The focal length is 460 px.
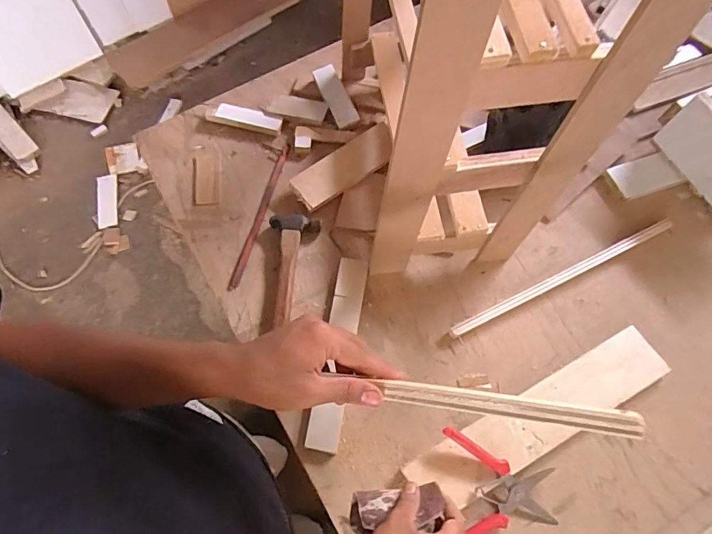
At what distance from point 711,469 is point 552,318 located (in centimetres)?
27.6

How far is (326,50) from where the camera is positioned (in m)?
1.003

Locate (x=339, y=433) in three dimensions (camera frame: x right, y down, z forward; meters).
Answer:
(-0.026, 0.241, 0.663)

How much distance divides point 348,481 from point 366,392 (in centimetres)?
31.8

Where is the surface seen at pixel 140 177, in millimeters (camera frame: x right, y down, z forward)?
(-837, -349, 1703)

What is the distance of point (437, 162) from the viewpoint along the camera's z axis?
52.0cm

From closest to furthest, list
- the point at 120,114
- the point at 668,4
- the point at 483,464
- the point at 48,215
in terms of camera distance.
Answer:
the point at 668,4
the point at 483,464
the point at 48,215
the point at 120,114

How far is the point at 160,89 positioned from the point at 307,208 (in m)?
1.458

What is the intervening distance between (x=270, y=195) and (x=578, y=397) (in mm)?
598

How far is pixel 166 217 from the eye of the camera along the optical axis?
1658mm

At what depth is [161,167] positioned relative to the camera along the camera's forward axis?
2.853 feet

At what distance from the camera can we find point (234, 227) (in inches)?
32.00

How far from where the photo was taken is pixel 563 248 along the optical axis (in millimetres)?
821

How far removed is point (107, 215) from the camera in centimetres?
163.8

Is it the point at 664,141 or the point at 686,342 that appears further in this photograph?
the point at 664,141

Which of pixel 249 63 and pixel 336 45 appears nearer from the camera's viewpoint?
pixel 336 45

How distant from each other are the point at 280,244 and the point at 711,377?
2.263 ft

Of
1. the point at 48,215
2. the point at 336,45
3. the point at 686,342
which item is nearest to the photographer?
the point at 686,342

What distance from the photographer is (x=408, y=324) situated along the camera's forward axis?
74.3cm

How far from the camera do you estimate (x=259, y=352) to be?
1.221 feet

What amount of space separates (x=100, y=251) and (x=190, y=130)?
3.010ft

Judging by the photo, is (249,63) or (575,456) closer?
(575,456)

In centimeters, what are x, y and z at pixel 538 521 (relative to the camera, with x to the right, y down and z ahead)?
(23.9, 33.8, 63.4)
